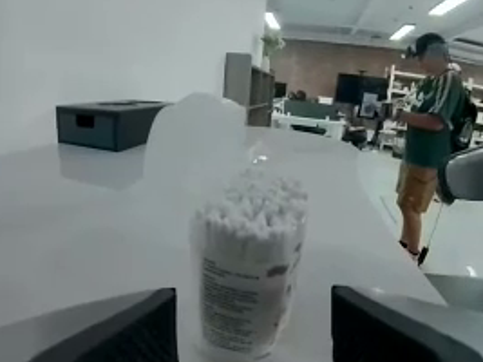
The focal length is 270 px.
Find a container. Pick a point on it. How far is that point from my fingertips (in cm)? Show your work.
Where the fingertips would meet: at (277, 283), depth ≈ 11.0 cm
Container: at (248, 270), depth ≈ 9.0 cm
Forward = object depth - fingertip depth = 9.0 - 11.0 = -2.0 cm
Right of the fingertips ≈ -1.2 cm
Down from the fingertips ≈ -1.5 cm
Straight-line distance = √(forward² + right² + down²) = √((-2.0)² + (-1.2)² + (-1.5)²) = 2.8 cm
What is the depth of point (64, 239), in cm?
17.9
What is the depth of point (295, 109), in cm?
377.3
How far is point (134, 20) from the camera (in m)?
0.602
